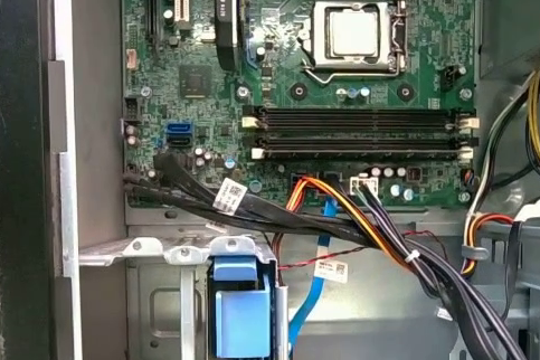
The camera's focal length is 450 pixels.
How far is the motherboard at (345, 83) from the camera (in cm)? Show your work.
Physical span ~ 24.3 cm
Edge pixels: (124, 83), (473, 83)
Apparent span = 473 - 124 = 349 px
Distance from the camera = focal length * physical span / apparent span = 450 * 24.3 / 349 = 31.3 cm
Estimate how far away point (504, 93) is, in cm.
32.1
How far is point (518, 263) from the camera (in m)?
0.254
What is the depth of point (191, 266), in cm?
17.2
